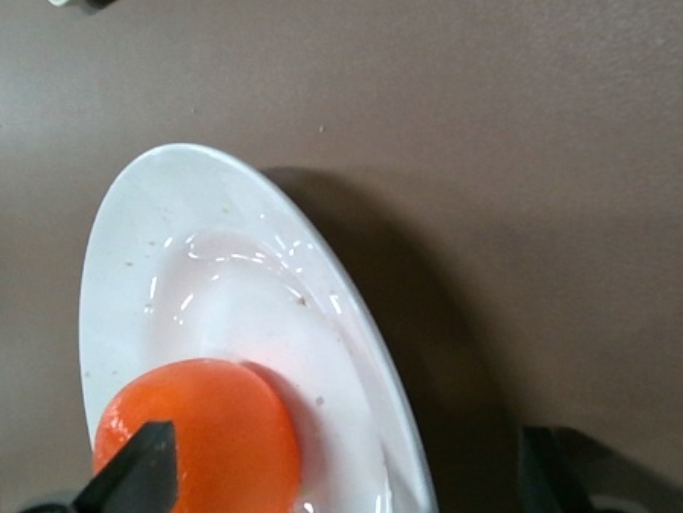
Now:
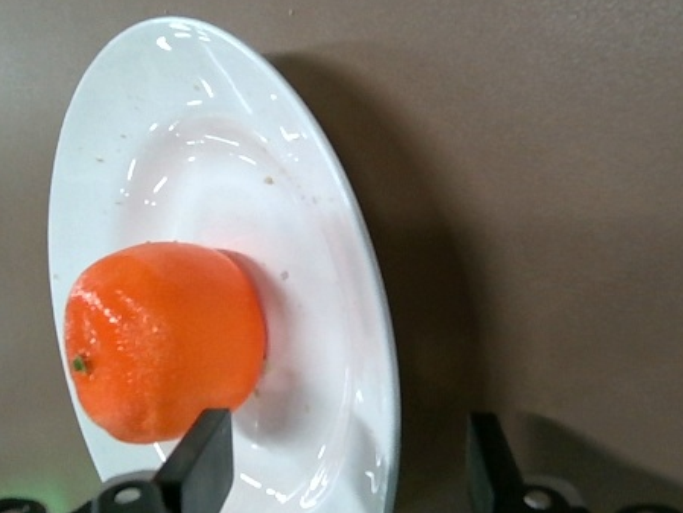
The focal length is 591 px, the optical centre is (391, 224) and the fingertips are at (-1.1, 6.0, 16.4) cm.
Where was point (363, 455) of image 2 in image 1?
out of view
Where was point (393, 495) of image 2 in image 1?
out of view
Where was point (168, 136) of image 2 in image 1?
[194, 249]
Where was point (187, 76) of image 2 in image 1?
[208, 196]
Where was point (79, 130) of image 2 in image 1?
[108, 235]
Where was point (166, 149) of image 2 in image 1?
[193, 265]
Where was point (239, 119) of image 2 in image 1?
[262, 240]
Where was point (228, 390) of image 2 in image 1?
out of view
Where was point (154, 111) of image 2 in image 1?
[181, 222]
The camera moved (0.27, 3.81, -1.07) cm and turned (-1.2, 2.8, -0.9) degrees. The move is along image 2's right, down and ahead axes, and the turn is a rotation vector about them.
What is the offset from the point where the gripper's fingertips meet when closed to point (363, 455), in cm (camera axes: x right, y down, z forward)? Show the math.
Match in image 1: out of view, so can't triangulate
Estimated depth ≈ 17.4 cm
Right of the camera = (x - centre x) · depth / focal length = (363 - 391) · 17.4 / 591 = -0.8 cm
Down from the camera = (y - centre y) · depth / focal length = (455 - 224) · 17.4 / 591 = 6.8 cm
Offset = (right, down, depth) - fingertips = (-0.8, 6.8, 17.4) - (-1.1, 6.0, 16.4) = (0.3, 0.8, 1.0) cm
If I closed now, would that point be between the fingertips? maybe
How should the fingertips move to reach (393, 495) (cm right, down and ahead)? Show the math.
Match in image 1: out of view, so can't triangulate
Estimated depth ≈ 14.8 cm
Right of the camera = (x - centre x) · depth / focal length = (393 - 391) · 14.8 / 591 = 0.1 cm
Down from the camera = (y - centre y) · depth / focal length = (495 - 224) · 14.8 / 591 = 6.8 cm
Offset = (right, down, depth) - fingertips = (0.1, 6.8, 14.8) - (-1.1, 6.0, 16.4) = (1.2, 0.8, -1.6) cm
If I closed now, would that point be between the fingertips? yes
